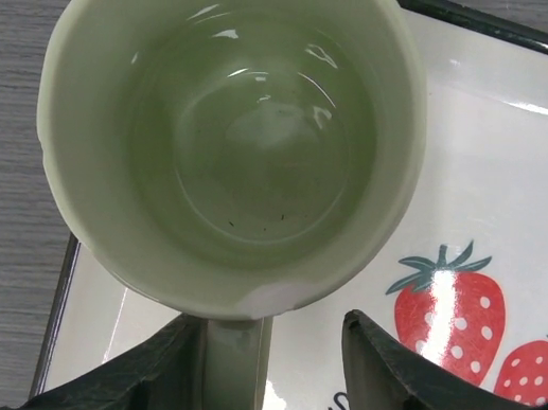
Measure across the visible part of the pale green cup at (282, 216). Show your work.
Real size ~ 7.3 cm
Endpoints: (63, 216), (401, 216)
Size in the image = 401 - 63 = 338 px
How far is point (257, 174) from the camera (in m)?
0.137
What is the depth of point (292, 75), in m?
0.131
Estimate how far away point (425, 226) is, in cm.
18.8
